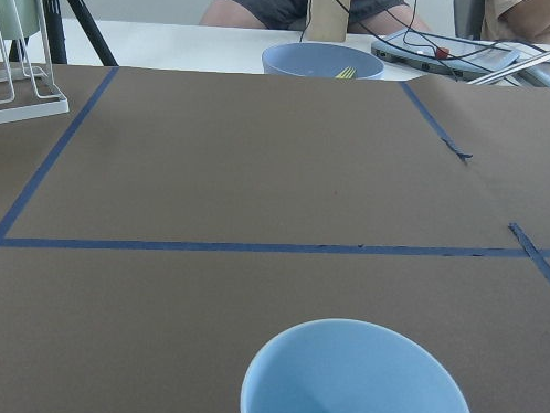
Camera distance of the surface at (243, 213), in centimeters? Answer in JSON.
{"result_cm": 42}
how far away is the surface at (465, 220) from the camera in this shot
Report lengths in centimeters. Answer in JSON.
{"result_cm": 43}
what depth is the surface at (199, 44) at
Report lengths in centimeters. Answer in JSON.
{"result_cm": 118}
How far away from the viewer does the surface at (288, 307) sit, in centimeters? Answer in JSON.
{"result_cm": 33}
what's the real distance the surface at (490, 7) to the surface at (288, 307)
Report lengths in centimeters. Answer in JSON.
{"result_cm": 154}
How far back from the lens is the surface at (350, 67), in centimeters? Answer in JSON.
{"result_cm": 88}
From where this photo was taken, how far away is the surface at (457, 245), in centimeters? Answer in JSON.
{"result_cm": 40}
